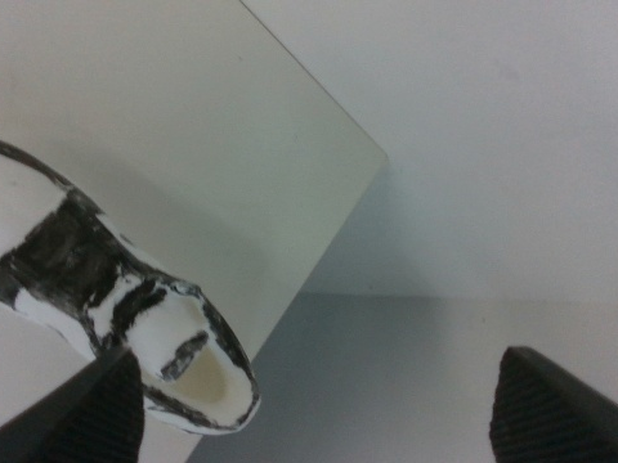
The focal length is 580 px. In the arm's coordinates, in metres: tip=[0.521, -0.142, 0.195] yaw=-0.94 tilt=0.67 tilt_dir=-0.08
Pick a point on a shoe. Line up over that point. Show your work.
Shoe: pixel (86, 278)
Where the gripper would land: (169, 348)
Gap right in the image ≈ -0.029 m
Gap up in the image ≈ 0.026 m
Image right, in the arm's axes = (cos(yaw), sin(yaw)) = (cos(-0.94), sin(-0.94)) = (0.590, -0.808)
Image up, in the arm's axes = (-sin(yaw), cos(yaw)) = (0.808, 0.590)
Move = gap right * image right + gap up * image up = -0.029 * (0.590, -0.808) + 0.026 * (0.808, 0.590) = (0.004, 0.039) m
Goal = tip + move = (0.521, -0.142) + (0.004, 0.039) = (0.525, -0.103) m
Distance to move = sqrt(0.004^2 + 0.039^2) = 0.039 m
Lined up before moving (within 0.02 m)? 0.039 >= 0.02, so no
